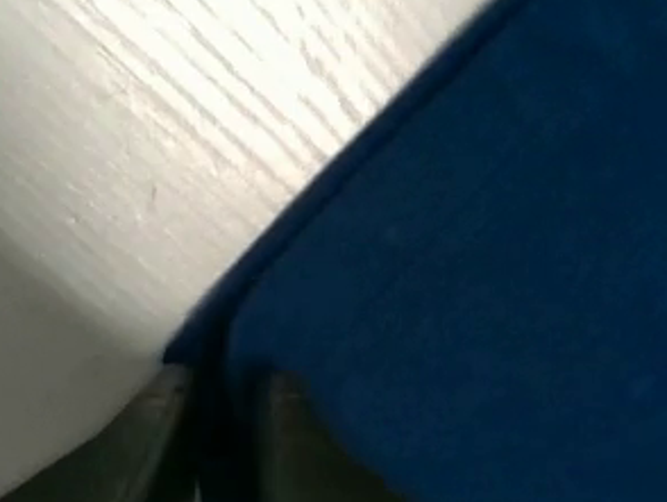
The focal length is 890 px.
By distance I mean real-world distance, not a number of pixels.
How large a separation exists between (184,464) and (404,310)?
4.7 centimetres

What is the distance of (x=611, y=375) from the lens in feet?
0.563

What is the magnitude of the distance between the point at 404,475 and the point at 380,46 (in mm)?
76

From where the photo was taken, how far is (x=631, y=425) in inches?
6.96

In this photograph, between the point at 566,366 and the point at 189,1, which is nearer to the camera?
the point at 189,1

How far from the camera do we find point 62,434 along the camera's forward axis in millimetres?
145

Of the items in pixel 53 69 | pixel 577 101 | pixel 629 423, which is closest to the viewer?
pixel 53 69

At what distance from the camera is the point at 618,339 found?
0.557 feet

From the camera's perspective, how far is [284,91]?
0.479 ft

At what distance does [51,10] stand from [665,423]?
0.137 metres

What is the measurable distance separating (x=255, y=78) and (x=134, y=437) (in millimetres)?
64

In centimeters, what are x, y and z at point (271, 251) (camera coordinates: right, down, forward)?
(-1.1, 0.0, 14.9)

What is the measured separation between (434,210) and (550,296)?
0.029 m

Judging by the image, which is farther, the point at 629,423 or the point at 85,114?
the point at 629,423

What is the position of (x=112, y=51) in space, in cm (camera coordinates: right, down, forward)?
(-3.4, -3.0, 13.5)

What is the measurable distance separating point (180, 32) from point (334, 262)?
44 mm

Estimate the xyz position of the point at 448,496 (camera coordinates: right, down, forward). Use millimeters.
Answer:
(21, 46, 168)

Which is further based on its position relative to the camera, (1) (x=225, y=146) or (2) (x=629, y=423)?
(2) (x=629, y=423)

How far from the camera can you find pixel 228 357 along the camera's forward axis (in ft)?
0.483

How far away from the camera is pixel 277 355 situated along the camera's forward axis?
0.150m

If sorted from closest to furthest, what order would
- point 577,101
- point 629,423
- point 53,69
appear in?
point 53,69 < point 577,101 < point 629,423

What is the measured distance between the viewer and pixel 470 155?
151mm

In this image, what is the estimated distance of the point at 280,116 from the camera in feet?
0.481
